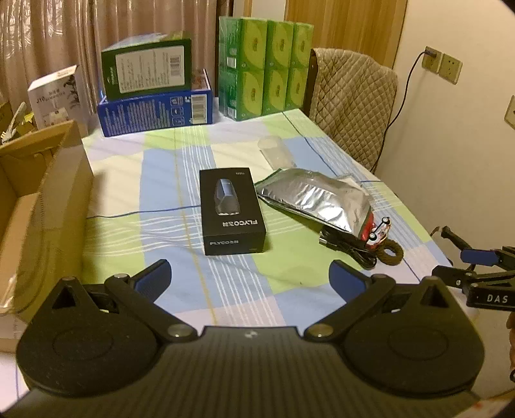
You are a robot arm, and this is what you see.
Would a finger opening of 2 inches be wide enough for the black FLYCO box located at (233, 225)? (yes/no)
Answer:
No.
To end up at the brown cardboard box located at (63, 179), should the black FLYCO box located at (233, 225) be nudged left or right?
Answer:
Left.
